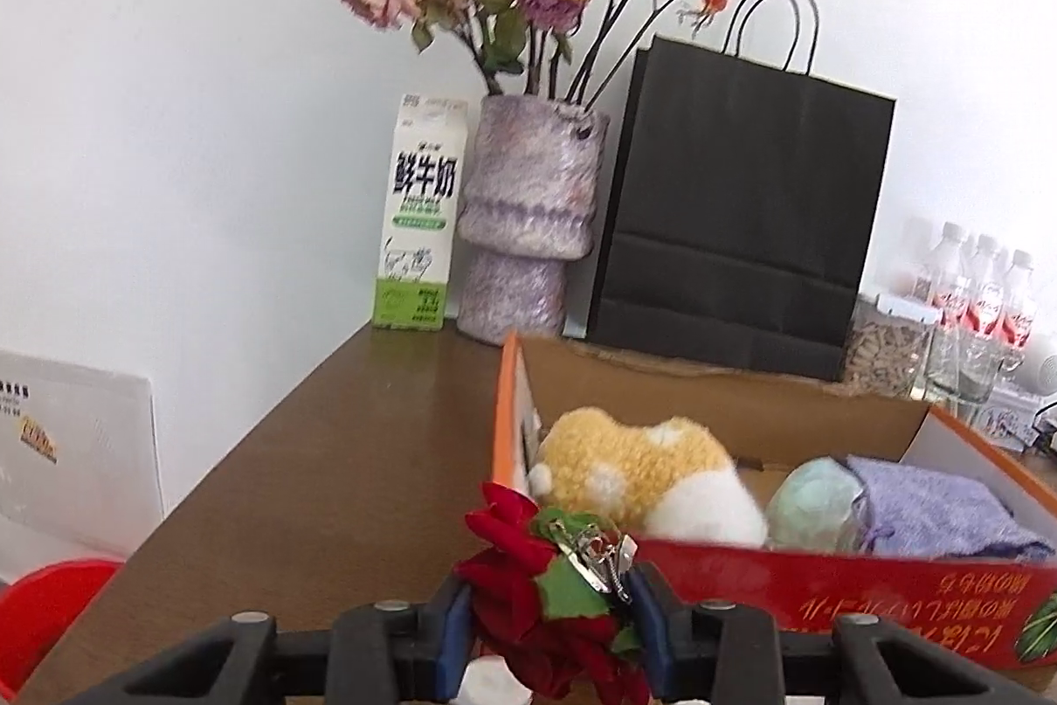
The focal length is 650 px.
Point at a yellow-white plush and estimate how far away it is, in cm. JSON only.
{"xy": [642, 474], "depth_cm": 31.7}
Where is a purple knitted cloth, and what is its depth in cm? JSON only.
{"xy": [943, 509], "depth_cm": 29.0}
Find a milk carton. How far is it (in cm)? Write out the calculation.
Position in the image: (419, 217)
Edges: (384, 209), (455, 219)
Size in the image = √((455 − 384)² + (219 − 209)²) = 72 px
Real size ≈ 7.0 cm
Depth = focal length × real size ÷ size in the image = 650 × 7.0 ÷ 72 = 63.2 cm
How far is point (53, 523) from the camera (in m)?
0.870
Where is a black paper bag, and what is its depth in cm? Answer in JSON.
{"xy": [742, 208], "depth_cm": 58.4}
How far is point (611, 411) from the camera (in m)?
0.440
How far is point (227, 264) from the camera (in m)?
0.717
